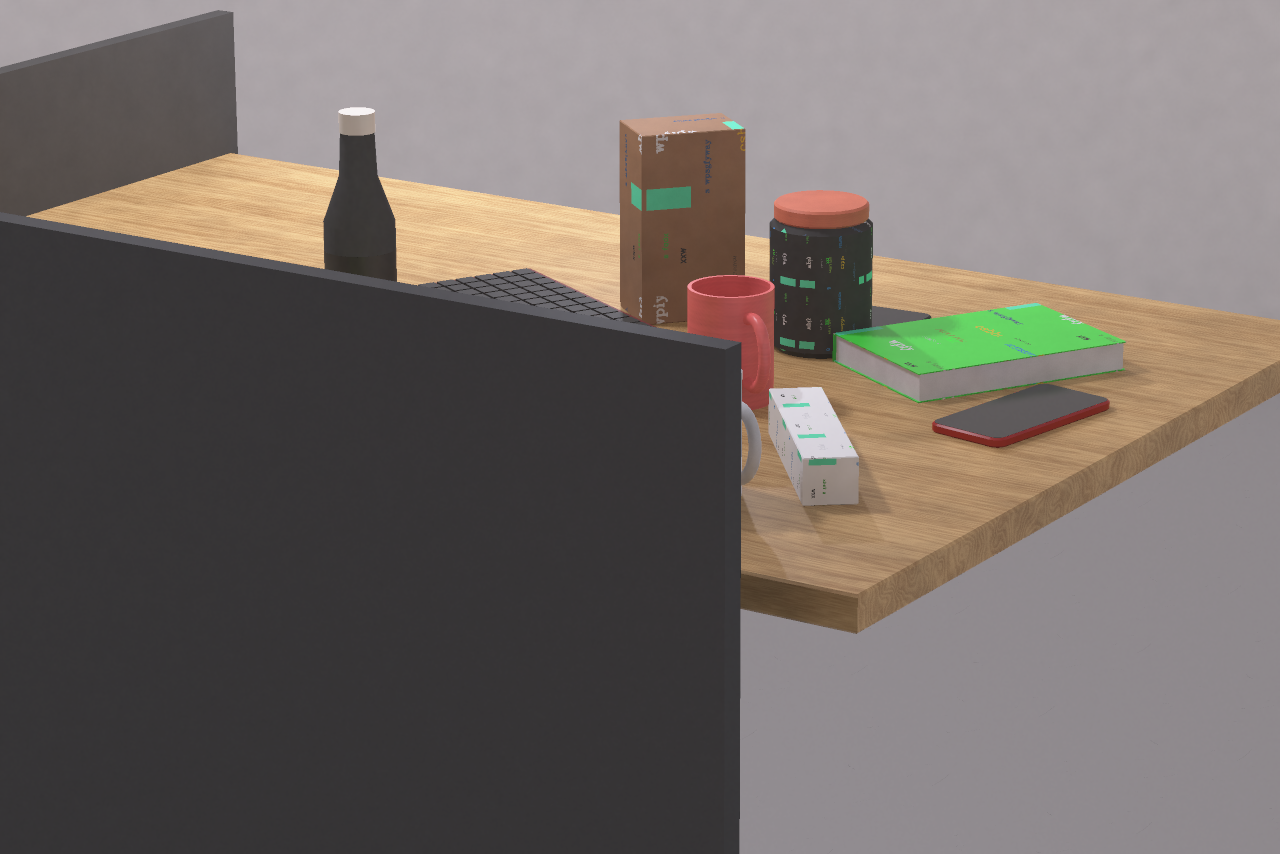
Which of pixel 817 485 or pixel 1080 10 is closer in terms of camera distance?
pixel 817 485

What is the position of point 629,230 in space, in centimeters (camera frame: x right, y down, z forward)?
(-0.9, -17.3, 357.5)

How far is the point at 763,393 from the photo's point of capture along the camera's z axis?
3.324 meters

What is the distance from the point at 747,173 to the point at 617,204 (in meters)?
0.217

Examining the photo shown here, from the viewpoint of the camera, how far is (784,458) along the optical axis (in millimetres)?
3170

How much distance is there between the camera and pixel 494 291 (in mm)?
3613

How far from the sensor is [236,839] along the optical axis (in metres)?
3.017

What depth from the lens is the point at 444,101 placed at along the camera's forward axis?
6525mm

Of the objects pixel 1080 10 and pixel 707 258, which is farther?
pixel 1080 10

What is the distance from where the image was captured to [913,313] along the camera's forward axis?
356.9cm

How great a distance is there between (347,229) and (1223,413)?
0.741 metres

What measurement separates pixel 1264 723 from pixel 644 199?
1.777 metres

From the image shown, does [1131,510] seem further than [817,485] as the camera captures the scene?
Yes

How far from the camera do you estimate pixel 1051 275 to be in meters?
6.656

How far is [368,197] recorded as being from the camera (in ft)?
10.954

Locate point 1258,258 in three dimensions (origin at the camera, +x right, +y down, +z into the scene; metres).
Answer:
(1.015, -0.277, 6.663)

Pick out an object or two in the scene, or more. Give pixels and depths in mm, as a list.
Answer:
- box (678, 209): 3544 mm
- phone (1020, 415): 3276 mm

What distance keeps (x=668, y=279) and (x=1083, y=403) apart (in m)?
0.435
